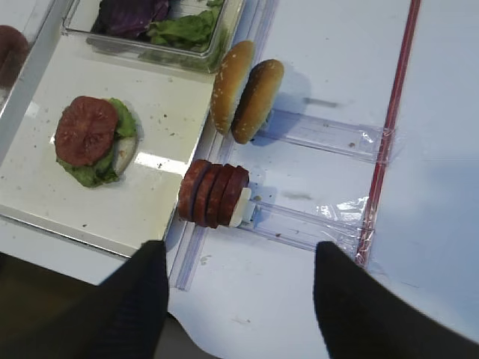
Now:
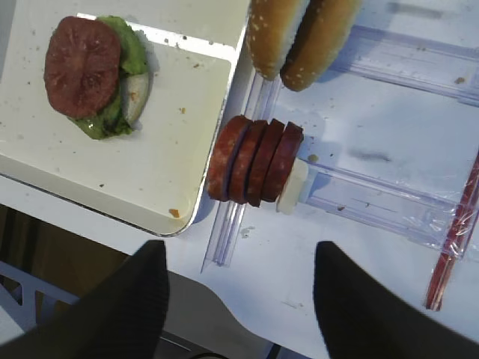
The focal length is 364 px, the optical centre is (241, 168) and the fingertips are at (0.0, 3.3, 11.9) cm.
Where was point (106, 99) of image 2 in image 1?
[101, 153]
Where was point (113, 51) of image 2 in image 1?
[111, 120]
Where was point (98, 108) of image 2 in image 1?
[94, 160]
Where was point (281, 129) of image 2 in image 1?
[232, 168]
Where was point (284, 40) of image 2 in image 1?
[232, 101]
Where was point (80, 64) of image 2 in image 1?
[85, 128]
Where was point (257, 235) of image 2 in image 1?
[213, 262]
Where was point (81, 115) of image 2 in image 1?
[80, 164]
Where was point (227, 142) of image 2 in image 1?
[194, 170]
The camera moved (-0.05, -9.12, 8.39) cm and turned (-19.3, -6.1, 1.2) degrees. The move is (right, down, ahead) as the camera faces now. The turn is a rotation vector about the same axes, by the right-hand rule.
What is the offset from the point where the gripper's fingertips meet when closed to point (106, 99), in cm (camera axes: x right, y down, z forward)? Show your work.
In image 1: (101, 153)
Lens distortion: small
With the camera's turn undone = (101, 153) rotated by (19.3, 6.1, -1.2) degrees = (134, 29)
Shift in y = 29 − 99 = -70 px
Pixels from centre = 29 − 168 = -139 px
Depth = (focal length × move down − pixels from centre × move ahead) ÷ shift = (364 × (-9.12) − (-139) × 8.39) ÷ (-70) = (-3319.68 − (-1166.21)) ÷ (-70) = -2153.47 ÷ (-70) = 30.8 cm
Right of the camera = (x − centre x) × depth ÷ focal length = (106 − 241) × 30.8 ÷ 364 = -11.4 cm
Down from the camera = (y − centre y) × depth ÷ focal length = (99 − 168) × 30.8 ÷ 364 = -5.8 cm
From the fingertips = (right, down, depth) − fingertips = (-11.4, -5.8, 30.8) − (0.0, 3.3, 11.9) = (-11.4, -9.1, 18.9) cm
If I closed now, would that point be between the fingertips? no
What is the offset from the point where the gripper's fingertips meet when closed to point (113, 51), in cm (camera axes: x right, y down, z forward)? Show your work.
In image 1: (111, 120)
Lens distortion: small
With the camera's turn undone = (111, 120) rotated by (19.3, 6.1, -1.2) degrees = (140, -9)
Shift in y = -9 − 51 = -60 px
Pixels from centre = -9 − 168 = -177 px
Depth = (focal length × move down − pixels from centre × move ahead) ÷ shift = (364 × (-9.12) − (-177) × 8.39) ÷ (-60) = (-3319.68 − (-1485.03)) ÷ (-60) = -1834.65 ÷ (-60) = 30.6 cm
Right of the camera ≈ -10.6 cm
Down from the camera ≈ -9.7 cm
From the fingertips = (right, down, depth) − fingertips = (-10.6, -9.7, 30.6) − (0.0, 3.3, 11.9) = (-10.6, -13.0, 18.7) cm
If I closed now, would that point be between the fingertips? no
